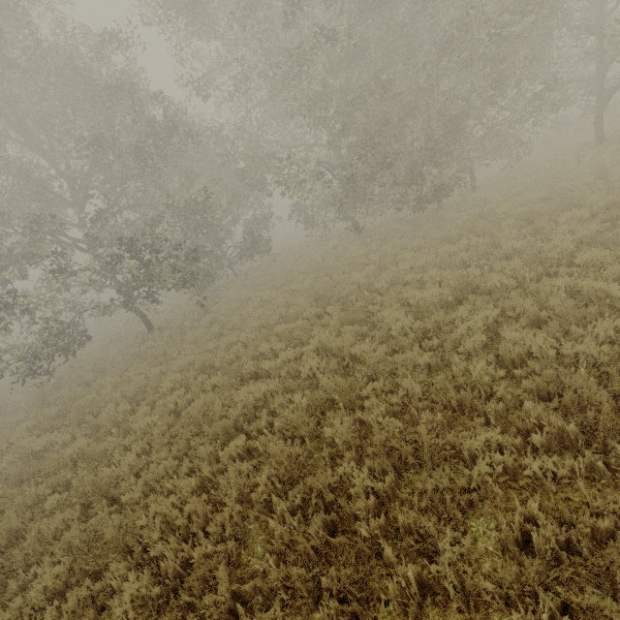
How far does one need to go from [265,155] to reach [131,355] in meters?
13.1

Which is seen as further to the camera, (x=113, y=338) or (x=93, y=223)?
(x=113, y=338)

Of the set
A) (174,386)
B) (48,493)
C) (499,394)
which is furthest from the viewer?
(174,386)

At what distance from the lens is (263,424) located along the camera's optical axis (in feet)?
19.4

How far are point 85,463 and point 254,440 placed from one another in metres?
4.67

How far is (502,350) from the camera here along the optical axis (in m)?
5.01

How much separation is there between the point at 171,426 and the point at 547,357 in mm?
7887

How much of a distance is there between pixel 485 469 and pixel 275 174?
1815 centimetres

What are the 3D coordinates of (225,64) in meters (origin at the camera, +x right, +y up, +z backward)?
(-4.01, 11.61, -14.66)

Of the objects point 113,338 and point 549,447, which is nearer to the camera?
point 549,447

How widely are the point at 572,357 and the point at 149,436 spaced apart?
8354mm

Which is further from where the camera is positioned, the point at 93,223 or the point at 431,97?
the point at 431,97

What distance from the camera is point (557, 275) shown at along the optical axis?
6867mm

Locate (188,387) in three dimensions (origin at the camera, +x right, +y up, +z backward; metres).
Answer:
(-3.59, -2.31, -9.16)

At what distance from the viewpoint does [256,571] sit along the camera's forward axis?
3824mm

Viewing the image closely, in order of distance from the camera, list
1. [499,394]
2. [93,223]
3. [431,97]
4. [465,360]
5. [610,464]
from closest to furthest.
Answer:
[610,464], [499,394], [465,360], [93,223], [431,97]

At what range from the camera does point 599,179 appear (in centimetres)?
1161

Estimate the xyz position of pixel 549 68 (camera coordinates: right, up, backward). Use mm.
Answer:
(12012, 12110, -15531)

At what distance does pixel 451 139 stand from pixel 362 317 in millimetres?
11268

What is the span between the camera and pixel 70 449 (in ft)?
26.2

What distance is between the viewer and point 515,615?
2.43 m

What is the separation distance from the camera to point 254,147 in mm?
17516

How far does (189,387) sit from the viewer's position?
9180 mm
